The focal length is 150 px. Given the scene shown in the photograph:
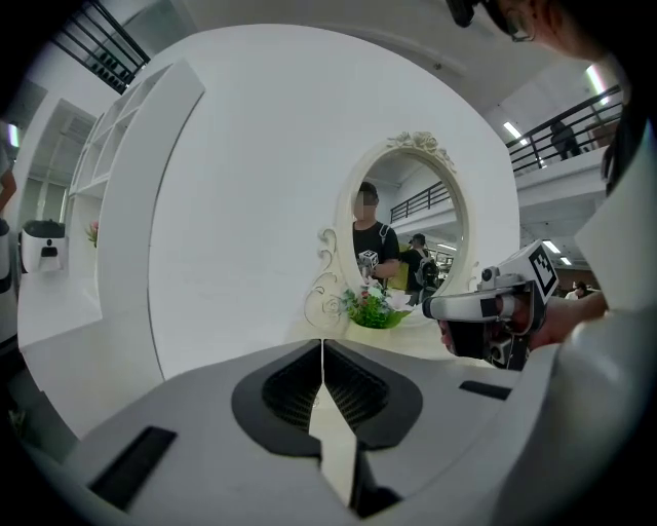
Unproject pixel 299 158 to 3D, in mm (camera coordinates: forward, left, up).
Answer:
(460, 94, 353)

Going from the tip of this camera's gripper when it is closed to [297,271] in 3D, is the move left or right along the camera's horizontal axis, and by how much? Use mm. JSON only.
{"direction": "left", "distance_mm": 102}

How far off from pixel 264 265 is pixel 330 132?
1.708ft

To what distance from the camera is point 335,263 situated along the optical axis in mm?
458

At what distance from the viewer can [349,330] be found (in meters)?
0.411

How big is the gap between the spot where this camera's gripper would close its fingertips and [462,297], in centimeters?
13.0

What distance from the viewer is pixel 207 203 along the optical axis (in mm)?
470

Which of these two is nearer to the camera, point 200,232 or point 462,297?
point 462,297

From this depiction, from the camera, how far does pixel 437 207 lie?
0.493 meters

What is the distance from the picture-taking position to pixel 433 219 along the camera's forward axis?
49.5cm

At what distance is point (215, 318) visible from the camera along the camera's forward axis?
0.489 m

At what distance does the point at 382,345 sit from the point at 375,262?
0.246 meters

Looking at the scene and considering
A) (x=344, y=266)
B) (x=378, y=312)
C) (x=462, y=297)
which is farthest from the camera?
(x=344, y=266)

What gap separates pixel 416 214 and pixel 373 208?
0.554 feet

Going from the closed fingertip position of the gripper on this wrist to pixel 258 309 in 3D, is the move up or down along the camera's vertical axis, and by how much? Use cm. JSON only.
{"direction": "down", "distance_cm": 10.3}

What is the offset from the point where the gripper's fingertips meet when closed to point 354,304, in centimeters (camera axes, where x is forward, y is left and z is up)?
(30.1, -6.7, -5.9)

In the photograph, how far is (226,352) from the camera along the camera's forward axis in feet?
1.616

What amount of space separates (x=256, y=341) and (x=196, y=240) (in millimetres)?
432

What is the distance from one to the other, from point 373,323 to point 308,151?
1.878 ft

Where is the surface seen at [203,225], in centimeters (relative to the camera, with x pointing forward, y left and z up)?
(47.4, 45.4, 14.0)

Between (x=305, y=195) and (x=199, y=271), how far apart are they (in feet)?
1.557

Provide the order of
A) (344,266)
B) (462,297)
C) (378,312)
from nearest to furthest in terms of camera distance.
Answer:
(462,297)
(378,312)
(344,266)

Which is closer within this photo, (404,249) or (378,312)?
(378,312)

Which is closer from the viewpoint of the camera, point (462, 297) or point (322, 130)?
point (462, 297)

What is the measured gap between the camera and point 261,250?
477mm

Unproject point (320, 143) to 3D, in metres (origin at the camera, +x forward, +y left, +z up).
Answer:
(0.456, 0.022, 0.415)

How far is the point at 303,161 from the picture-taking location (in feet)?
1.511
